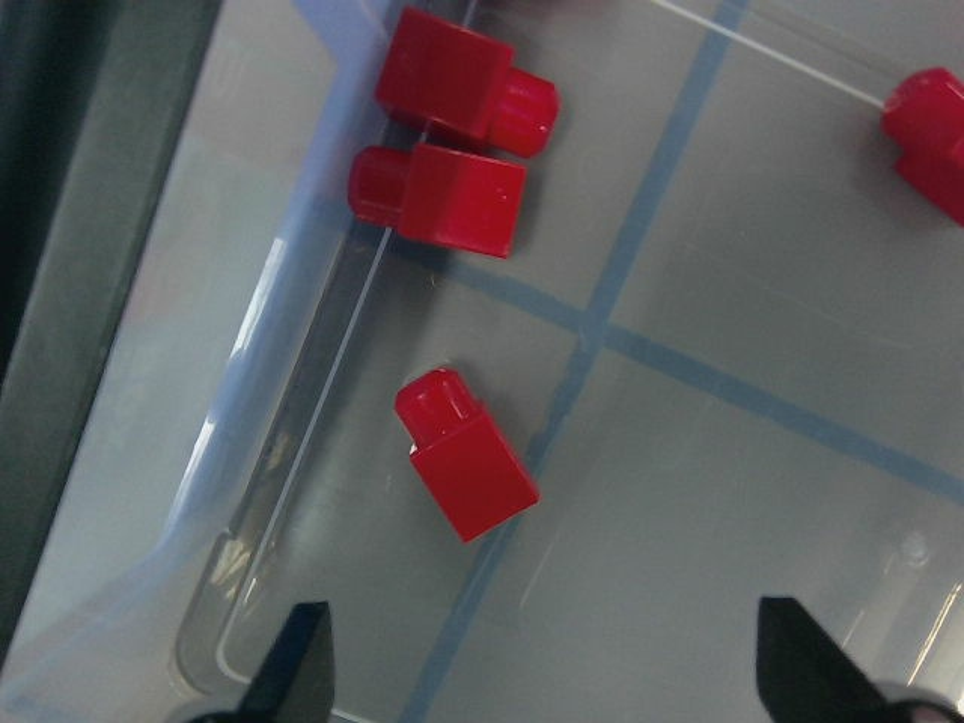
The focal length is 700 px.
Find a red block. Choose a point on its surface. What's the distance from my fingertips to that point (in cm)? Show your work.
Where the fingertips would meet: pixel (540, 614), depth ≈ 16.0 cm
Red block: pixel (463, 458), depth ≈ 23.8 cm
Forward = object depth − fingertip depth = 23.8 − 16.0 = 7.8 cm
Right of the fingertips ≈ -2.0 cm
Down from the fingertips ≈ -2.5 cm
Straight-line distance = √(forward² + right² + down²) = √(7.8² + (-2.0)² + (-2.5)²) = 8.4 cm
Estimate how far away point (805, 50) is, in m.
0.26
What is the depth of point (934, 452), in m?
0.28
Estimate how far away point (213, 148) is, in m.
0.14
